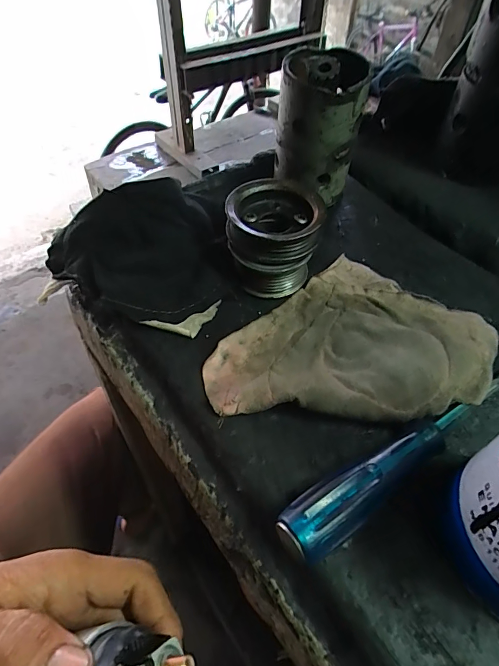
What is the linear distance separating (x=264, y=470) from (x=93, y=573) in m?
0.100

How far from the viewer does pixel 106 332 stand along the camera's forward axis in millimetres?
307

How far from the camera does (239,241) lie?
0.287m

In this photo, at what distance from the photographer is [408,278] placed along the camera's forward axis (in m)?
0.323

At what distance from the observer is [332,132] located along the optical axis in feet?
1.006

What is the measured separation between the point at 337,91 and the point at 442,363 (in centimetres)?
20.3

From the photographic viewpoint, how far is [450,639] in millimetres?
177

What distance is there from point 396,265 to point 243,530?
23.5cm

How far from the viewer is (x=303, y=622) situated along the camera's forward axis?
202 mm

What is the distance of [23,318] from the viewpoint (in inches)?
55.91

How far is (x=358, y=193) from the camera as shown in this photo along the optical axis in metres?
0.380

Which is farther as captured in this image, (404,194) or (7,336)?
(7,336)

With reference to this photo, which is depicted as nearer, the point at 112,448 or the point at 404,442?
the point at 404,442

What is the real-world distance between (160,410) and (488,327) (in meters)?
0.231

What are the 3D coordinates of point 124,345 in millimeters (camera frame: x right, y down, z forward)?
(-94, 9, 300)

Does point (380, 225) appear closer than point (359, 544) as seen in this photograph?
No

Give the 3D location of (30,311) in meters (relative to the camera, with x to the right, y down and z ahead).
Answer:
(-0.786, -0.078, 1.426)

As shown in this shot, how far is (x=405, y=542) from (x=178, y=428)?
145 millimetres

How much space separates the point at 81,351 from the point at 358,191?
42.79 inches

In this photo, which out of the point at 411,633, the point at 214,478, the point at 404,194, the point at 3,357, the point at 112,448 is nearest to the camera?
the point at 411,633

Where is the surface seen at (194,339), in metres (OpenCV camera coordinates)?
(-0.039, 0.004, 0.282)

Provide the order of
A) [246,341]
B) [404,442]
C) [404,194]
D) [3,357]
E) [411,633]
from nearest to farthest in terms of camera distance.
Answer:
[411,633]
[404,442]
[246,341]
[404,194]
[3,357]

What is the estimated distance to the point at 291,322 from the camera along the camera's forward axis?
0.293 meters
